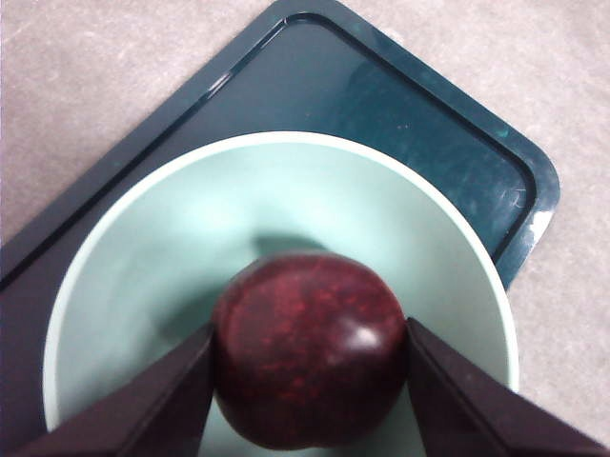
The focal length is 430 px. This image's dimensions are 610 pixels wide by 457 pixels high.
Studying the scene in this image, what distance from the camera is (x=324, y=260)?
0.374 ft

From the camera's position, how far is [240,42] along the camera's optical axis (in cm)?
20.3

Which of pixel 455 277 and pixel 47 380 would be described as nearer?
pixel 47 380

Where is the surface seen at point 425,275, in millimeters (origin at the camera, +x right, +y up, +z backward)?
(38, -15, -143)

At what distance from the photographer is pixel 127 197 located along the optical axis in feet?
0.385

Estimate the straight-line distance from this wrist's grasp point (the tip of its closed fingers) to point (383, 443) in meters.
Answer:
0.044

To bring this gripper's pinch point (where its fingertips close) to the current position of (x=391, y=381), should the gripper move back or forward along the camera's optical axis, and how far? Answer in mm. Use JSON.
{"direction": "back", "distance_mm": 19}

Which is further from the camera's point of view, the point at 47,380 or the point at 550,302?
the point at 550,302

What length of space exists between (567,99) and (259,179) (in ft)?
0.579

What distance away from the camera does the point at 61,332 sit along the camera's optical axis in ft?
0.358

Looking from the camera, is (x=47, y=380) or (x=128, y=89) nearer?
(x=47, y=380)

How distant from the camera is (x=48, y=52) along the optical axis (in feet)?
0.641

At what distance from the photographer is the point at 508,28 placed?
233mm

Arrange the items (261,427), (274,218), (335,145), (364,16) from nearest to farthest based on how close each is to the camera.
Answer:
(261,427), (335,145), (274,218), (364,16)

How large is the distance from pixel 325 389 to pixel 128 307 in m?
0.071

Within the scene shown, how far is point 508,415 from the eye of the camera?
0.247ft

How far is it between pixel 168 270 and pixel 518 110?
183mm

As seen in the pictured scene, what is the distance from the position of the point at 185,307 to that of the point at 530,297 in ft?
0.472

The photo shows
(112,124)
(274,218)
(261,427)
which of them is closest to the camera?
(261,427)

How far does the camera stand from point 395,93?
0.208 m

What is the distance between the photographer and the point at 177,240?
0.469 feet

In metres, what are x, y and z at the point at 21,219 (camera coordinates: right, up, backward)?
(-0.115, 0.004, -0.172)

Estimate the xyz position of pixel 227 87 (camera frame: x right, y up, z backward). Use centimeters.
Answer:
(-3.9, 6.5, -19.8)

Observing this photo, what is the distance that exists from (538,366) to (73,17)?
0.258 metres

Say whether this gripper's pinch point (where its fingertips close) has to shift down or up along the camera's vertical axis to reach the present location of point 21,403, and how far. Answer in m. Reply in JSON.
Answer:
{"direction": "down", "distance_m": 0.031}

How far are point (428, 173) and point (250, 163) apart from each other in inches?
3.78

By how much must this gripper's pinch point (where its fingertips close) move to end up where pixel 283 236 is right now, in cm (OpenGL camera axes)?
(-1.2, 2.7, -4.2)
